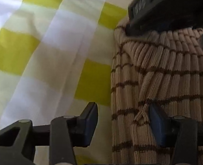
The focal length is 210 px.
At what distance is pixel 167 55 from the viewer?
0.194 m

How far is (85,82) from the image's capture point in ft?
0.675

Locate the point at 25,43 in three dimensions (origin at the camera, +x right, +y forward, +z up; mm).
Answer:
(-85, 213, 41)

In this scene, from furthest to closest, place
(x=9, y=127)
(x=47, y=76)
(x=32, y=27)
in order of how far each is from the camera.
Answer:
1. (x=32, y=27)
2. (x=47, y=76)
3. (x=9, y=127)

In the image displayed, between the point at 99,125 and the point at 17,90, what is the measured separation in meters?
0.080

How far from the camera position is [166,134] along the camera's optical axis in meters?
0.098

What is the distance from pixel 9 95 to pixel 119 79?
0.334 ft

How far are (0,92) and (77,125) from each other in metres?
0.104

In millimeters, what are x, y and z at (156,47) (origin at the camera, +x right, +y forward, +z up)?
(56, 201, 35)

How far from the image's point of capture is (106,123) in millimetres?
177

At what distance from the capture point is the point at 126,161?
149 millimetres

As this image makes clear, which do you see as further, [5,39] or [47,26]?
[47,26]

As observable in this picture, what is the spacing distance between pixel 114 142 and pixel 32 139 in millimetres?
84

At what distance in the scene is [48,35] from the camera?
230 mm

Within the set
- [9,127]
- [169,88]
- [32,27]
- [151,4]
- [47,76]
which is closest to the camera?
[9,127]

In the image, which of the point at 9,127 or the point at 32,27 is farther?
the point at 32,27

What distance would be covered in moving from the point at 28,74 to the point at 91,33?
0.095 metres

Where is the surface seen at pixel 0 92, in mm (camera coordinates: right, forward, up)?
(-92, 170, -11)

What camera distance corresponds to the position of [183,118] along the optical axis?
9.9 centimetres

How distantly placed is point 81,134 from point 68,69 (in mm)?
117

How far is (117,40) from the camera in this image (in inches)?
9.17

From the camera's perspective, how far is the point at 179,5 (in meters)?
0.111
